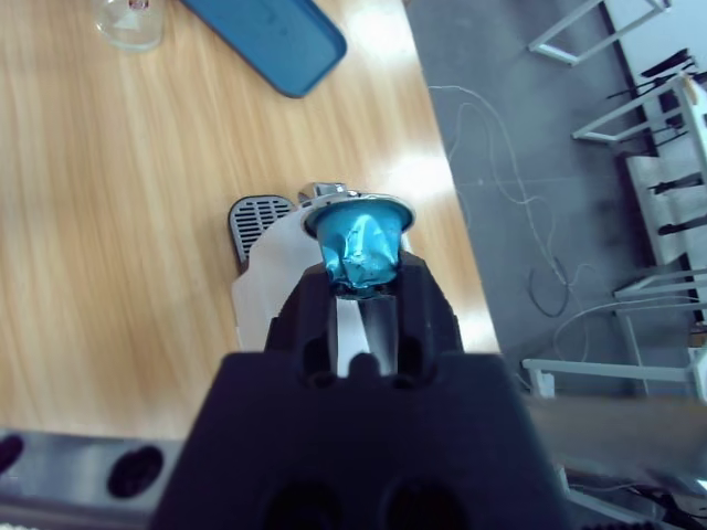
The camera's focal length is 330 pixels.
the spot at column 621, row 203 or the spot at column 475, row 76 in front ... The spot at column 475, row 76.
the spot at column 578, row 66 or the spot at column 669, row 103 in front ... The spot at column 669, row 103.
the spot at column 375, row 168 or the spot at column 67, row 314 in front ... The spot at column 67, row 314.
